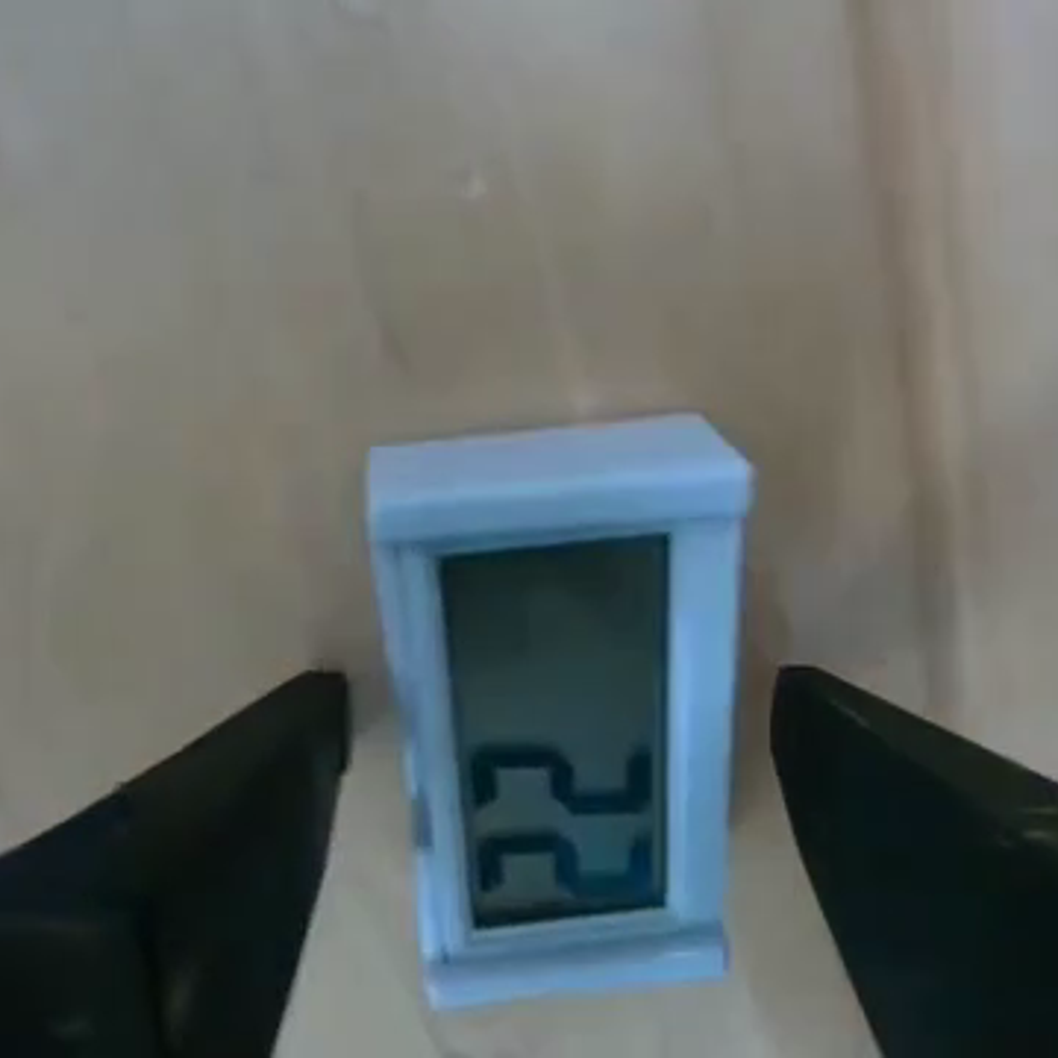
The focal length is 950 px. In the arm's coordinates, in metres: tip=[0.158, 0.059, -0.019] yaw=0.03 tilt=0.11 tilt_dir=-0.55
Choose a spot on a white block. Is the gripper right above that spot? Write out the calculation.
White block: at (553, 706)
Where the gripper would land: (560, 703)
Error right in the image: about -0.003 m
Error up in the image: about 0.005 m
Image right, in the arm's axes = (cos(yaw), sin(yaw)) = (cos(0.03), sin(0.03)) = (1.000, 0.030)
Image up, in the arm's axes = (-sin(yaw), cos(yaw)) = (-0.030, 1.000)
Move = error right * image right + error up * image up = -0.003 * (1.000, 0.030) + 0.005 * (-0.030, 1.000) = (-0.003, 0.005) m
Target = tip + move = (0.158, 0.059) + (-0.003, 0.005) = (0.155, 0.064) m
Distance to move = sqrt((-0.003)^2 + 0.005^2) = 0.006 m
Lined up (within 0.02 m)? 0.006 < 0.02, so yes
